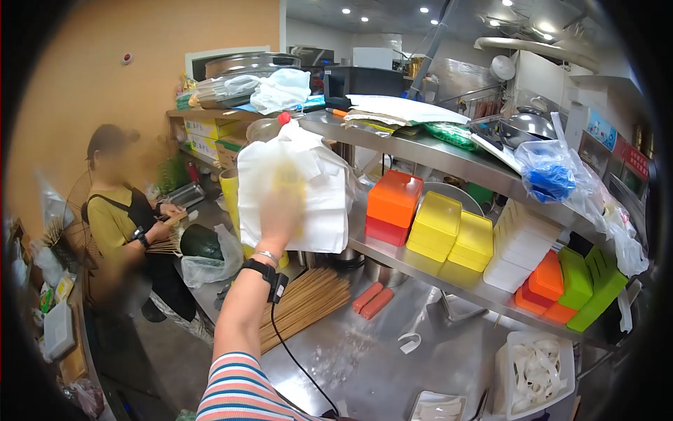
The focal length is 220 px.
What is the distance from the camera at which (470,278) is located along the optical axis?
0.48m

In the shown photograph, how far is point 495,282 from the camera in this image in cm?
41.0

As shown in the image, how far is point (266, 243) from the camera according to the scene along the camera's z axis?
0.43 m

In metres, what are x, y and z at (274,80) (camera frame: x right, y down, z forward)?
(-0.175, -0.385, 0.541)

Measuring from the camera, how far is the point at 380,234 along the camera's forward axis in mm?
565

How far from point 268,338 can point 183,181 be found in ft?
4.18

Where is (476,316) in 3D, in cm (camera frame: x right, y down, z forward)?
(57.0, 42.4, 64.1)

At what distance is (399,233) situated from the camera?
20.88 inches

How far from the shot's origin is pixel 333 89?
50.1 cm

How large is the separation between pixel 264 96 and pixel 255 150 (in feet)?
0.56

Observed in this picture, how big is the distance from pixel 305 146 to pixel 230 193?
306mm

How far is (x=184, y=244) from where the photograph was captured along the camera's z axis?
0.70m

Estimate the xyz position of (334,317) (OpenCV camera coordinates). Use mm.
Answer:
(7, 377, 695)

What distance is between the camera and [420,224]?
1.599ft

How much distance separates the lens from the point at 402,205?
0.51 meters

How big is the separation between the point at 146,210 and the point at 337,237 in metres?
0.88

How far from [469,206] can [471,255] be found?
1515mm

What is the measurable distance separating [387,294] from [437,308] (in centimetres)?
21.8
